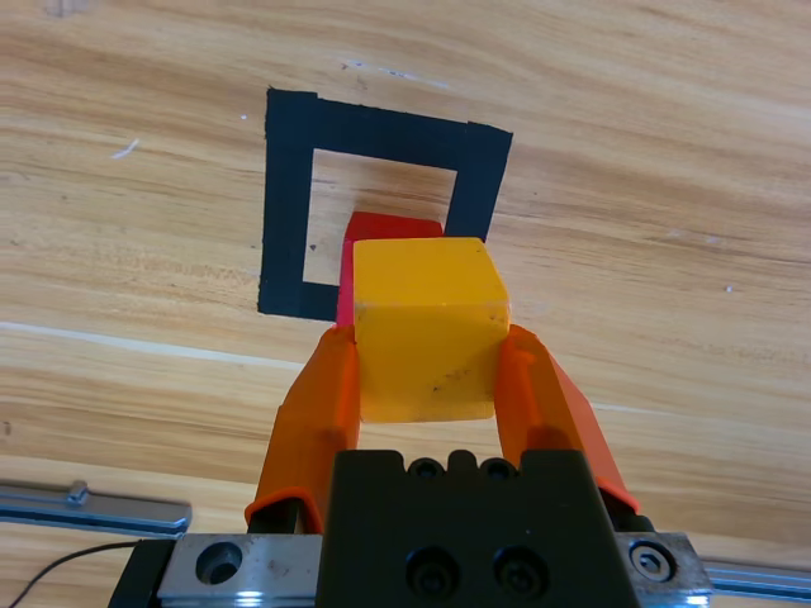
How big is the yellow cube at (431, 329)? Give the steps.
Real span ≈ 5.4 cm
Edge pixels: (431, 238), (431, 419)
Span in pixels = 419 − 238 = 181 px
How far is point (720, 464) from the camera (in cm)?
29.8
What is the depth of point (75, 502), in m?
0.291
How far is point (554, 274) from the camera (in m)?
0.239
